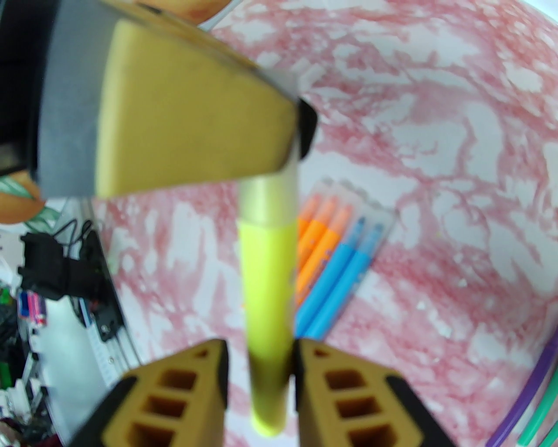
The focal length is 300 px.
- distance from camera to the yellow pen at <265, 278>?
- approx. 7.2 cm
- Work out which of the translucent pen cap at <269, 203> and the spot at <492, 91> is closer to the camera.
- the translucent pen cap at <269, 203>
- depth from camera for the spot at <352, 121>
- approx. 25.7 cm
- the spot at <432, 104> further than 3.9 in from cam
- yes
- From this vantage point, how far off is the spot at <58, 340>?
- approx. 46.5 cm
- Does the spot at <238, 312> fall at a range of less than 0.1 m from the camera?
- no
